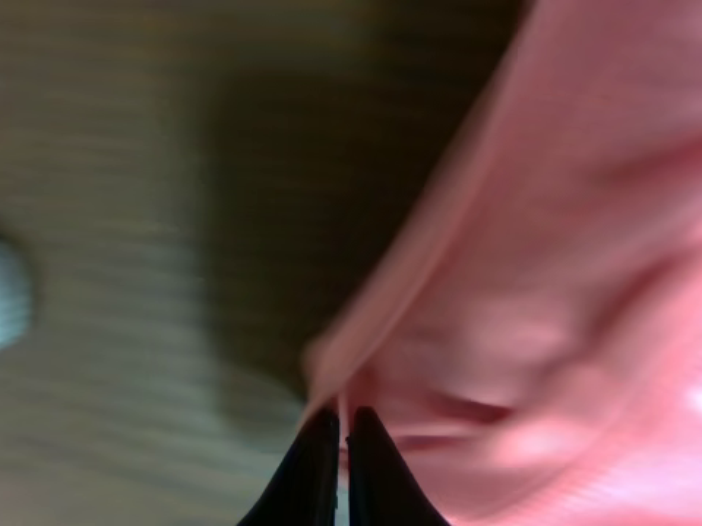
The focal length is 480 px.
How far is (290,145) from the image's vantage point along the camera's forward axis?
0.087 meters

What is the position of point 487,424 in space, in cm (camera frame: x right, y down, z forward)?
(2.7, 3.2, 9.5)

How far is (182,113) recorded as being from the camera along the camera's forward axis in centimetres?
8.6

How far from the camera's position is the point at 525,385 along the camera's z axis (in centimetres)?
9.2

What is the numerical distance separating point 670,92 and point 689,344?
44 mm

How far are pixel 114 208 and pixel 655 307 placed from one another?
0.104 m

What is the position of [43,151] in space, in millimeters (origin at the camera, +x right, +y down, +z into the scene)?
(-61, -22, 90)

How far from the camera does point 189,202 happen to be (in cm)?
9.1

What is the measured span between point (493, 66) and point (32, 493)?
0.144 m

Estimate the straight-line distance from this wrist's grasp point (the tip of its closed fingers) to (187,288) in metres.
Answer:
0.041

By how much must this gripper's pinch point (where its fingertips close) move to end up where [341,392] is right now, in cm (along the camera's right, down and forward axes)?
(0.2, -0.7, 0.3)

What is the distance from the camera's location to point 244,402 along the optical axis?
0.339 feet

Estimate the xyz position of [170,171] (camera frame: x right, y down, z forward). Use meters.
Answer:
(-0.035, -0.018, 0.090)

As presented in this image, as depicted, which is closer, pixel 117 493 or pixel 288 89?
pixel 288 89

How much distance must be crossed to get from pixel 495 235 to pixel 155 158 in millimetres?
65

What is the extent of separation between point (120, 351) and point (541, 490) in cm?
9.4

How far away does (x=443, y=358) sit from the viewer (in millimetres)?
93

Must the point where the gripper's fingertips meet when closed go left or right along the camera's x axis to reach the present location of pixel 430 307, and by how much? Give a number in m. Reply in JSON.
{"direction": "right", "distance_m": 0.020}

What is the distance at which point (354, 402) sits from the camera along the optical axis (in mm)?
98

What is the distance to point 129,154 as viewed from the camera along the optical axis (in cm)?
8.9

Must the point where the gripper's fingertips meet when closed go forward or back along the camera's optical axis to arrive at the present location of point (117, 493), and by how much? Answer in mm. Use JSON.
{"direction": "forward", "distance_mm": 19}

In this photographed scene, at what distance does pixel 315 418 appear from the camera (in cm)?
9.0

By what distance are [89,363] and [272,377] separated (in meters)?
0.042

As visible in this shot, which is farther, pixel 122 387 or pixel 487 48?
pixel 122 387

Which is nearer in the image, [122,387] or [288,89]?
[288,89]
